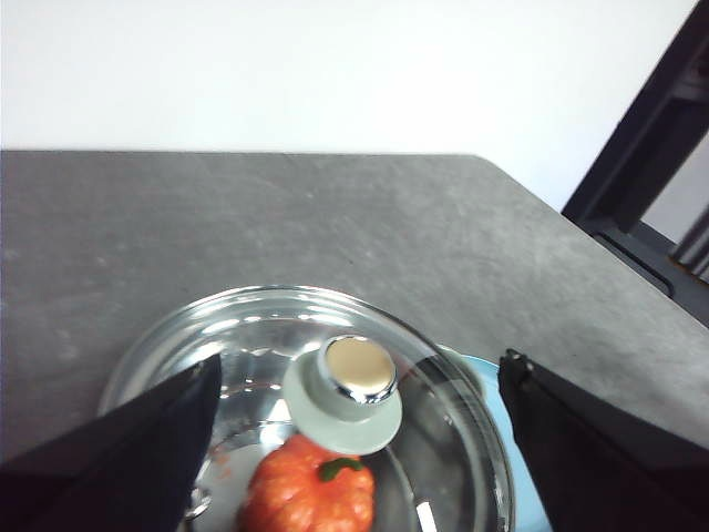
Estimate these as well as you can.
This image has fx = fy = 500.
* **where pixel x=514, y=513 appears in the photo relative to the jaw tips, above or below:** below
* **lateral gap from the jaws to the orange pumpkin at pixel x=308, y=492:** 1.3 inches to the left
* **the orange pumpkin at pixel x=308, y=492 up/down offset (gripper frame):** 6.3 inches down
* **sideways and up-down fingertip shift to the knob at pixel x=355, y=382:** 0.2 inches to the left, then 3.0 inches down
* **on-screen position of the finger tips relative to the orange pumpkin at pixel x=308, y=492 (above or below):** above
